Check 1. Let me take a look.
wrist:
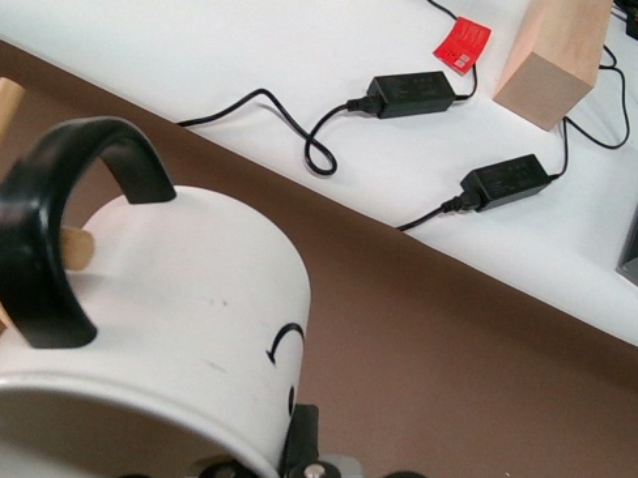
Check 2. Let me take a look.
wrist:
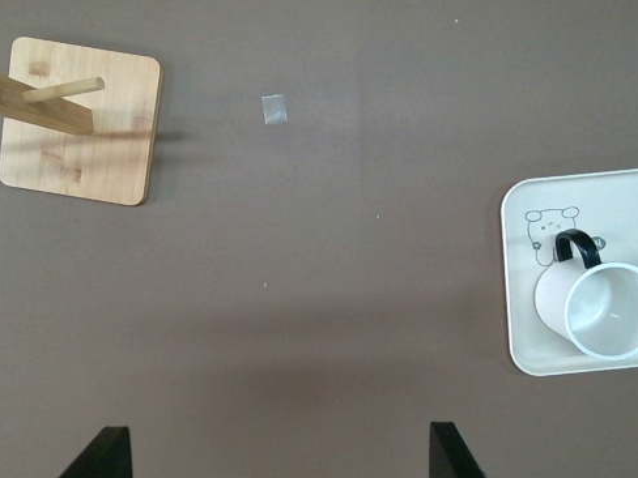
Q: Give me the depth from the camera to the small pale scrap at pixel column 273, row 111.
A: 0.548 m
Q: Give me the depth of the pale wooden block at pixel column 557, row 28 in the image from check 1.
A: 0.680 m
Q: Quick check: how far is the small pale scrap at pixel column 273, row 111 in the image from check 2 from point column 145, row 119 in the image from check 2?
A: 0.137 m
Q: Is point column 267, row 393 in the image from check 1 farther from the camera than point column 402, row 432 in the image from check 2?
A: no
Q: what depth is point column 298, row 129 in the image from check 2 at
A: 0.549 m
